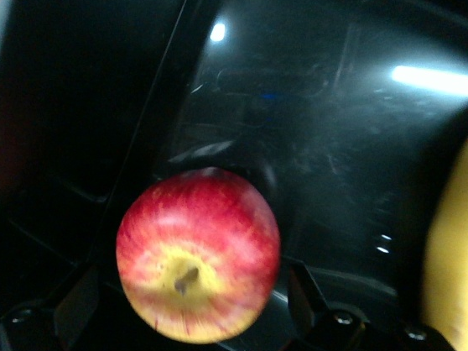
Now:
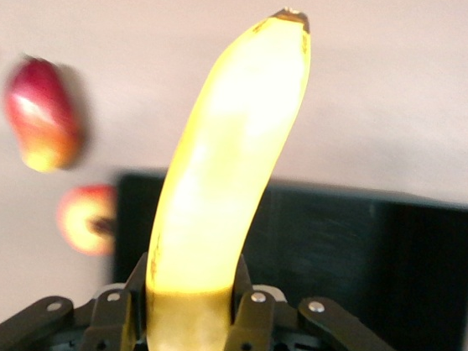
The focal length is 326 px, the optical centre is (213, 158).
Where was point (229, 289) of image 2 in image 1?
moved
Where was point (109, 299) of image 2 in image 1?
on the gripper
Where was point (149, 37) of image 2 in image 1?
out of view
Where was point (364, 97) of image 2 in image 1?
out of view
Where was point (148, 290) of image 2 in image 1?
moved
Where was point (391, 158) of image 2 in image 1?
out of view
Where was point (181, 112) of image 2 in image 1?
out of view
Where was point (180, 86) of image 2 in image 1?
out of view
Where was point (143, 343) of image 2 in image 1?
moved
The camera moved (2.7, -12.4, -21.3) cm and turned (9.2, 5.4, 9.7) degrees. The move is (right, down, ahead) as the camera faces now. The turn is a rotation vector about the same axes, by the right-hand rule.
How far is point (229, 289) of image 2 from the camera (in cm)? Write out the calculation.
Match in image 1: it moved, so can't triangulate
Estimated depth ≈ 12.1 cm
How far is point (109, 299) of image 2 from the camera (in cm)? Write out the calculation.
Match in image 1: it moves with the camera, so can't triangulate
Estimated depth ≈ 11.5 cm
